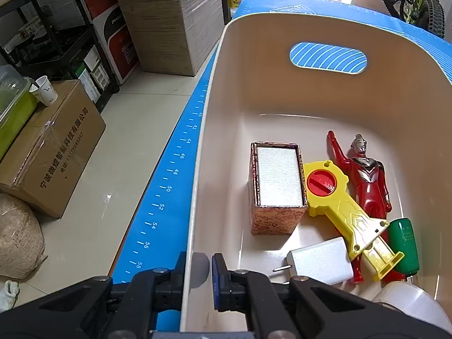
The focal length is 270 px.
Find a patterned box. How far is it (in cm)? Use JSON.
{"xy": [277, 182], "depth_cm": 18.7}
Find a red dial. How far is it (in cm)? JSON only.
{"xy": [321, 183], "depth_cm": 21.5}
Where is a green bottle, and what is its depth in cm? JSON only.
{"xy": [405, 244], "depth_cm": 18.6}
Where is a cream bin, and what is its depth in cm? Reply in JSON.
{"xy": [341, 32], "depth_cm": 19.7}
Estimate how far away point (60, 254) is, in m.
0.736
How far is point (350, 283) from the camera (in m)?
0.191
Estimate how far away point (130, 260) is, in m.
0.236
